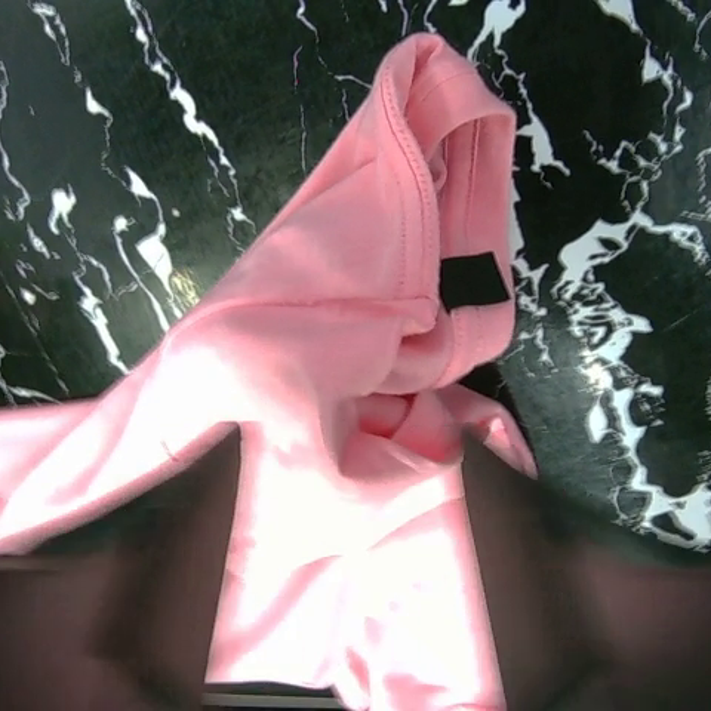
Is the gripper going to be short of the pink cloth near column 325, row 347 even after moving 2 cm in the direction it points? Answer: yep
